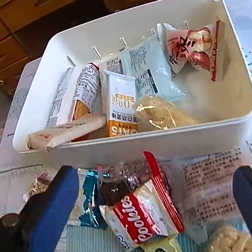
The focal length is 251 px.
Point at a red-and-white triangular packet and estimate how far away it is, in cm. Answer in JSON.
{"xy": [198, 51], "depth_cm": 34.9}
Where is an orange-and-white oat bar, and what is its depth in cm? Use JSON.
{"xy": [120, 106], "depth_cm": 33.2}
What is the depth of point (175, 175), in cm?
27.9
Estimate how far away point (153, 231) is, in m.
0.251
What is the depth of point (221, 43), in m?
0.367
